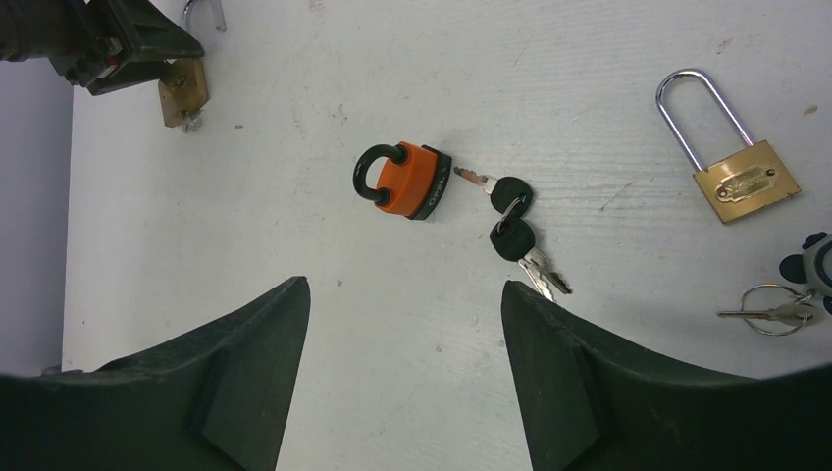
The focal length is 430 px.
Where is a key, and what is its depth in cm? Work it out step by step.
Location: (512, 240)
Endpoints: (497, 223), (568, 294)
Size in the image = sqrt((568 - 497)^2 + (294 - 223)^2) = 100 px
True size ≈ 5.4 cm
Depth = focal length * true size / size in the image = 430 * 5.4 / 100 = 23.2 cm
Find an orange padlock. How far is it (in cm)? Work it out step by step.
Location: (405, 195)
Endpoints: (390, 212), (410, 144)
Size in the image = sqrt((410 - 390)^2 + (212 - 144)^2) = 71 px
True size ≈ 4.0 cm
Depth = focal length * true size / size in the image = 430 * 4.0 / 71 = 24.2 cm
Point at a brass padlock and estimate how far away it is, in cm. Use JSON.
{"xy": [747, 182], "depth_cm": 18.2}
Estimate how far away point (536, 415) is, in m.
0.11
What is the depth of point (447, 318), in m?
0.27
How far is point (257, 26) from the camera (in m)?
0.38
